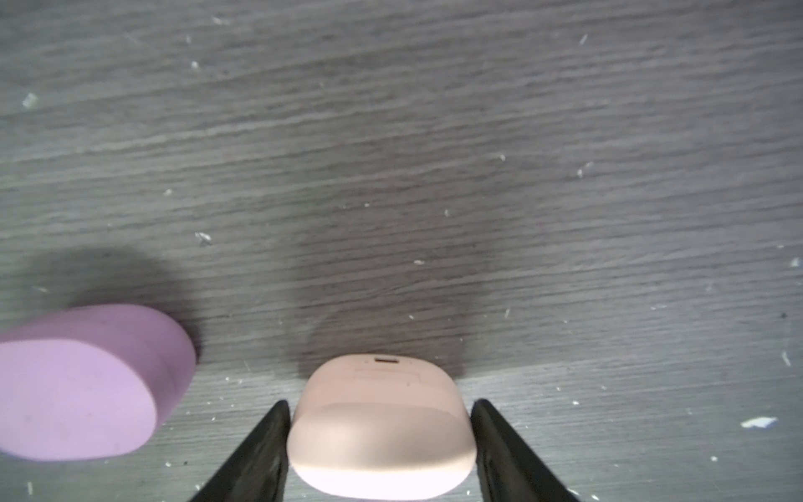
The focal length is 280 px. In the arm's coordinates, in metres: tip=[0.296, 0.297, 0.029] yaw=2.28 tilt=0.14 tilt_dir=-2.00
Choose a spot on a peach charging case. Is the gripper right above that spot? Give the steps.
Peach charging case: at (378, 426)
Going straight down, the gripper lands at: (381, 413)
Gap right in the picture ≈ -0.001 m
Gap up in the picture ≈ 0.008 m (as if seen from straight overhead; perspective puts the point's pixel below the landing spot)
Picture right, in the arm's axes = (cos(yaw), sin(yaw)) = (cos(2.28), sin(2.28)) = (-0.651, 0.759)
Picture up, in the arm's axes = (-sin(yaw), cos(yaw)) = (-0.759, -0.651)
Move = gap right * picture right + gap up * picture up = -0.001 * (-0.651, 0.759) + 0.008 * (-0.759, -0.651) = (-0.005, -0.006) m
Target = tip + move = (0.296, 0.297) + (-0.005, -0.006) = (0.291, 0.291) m
Length of the move = sqrt((-0.005)^2 + (-0.006)^2) = 0.008 m
Lined up (within 0.02 m)? 0.008 < 0.02, so yes
